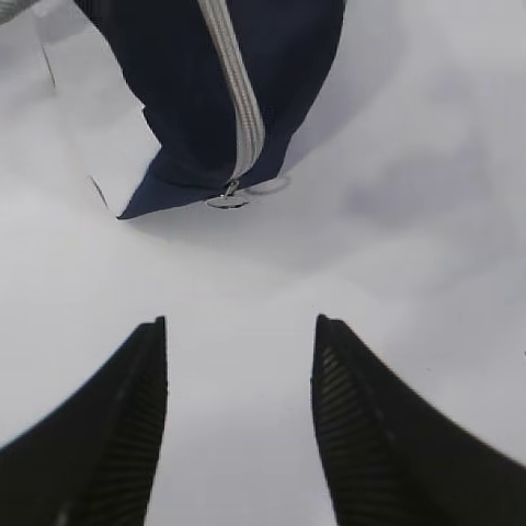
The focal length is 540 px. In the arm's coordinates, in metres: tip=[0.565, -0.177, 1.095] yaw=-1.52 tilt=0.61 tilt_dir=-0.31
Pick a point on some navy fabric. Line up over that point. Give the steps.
Navy fabric: at (160, 41)
Spot straight below the gripper: (138, 331)
Offset right in the picture: about -0.009 m, ignoring height (the point only appears right of the landing spot because of the viewpoint)
Offset up in the picture: about 0.123 m
Picture right, in the arm's axes = (cos(yaw), sin(yaw)) = (cos(-1.52), sin(-1.52)) = (0.051, -0.999)
Picture up, in the arm's axes = (-sin(yaw), cos(yaw)) = (0.999, 0.051)
Move = offset right * picture right + offset up * picture up = -0.009 * (0.051, -0.999) + 0.123 * (0.999, 0.051) = (0.122, 0.015) m
Goal = tip + move = (0.565, -0.177) + (0.122, 0.015) = (0.687, -0.162) m
Distance to move = sqrt(0.122^2 + 0.015^2) = 0.123 m
Lined up to begin with (within 0.02 m)? 0.123 >= 0.02, so no
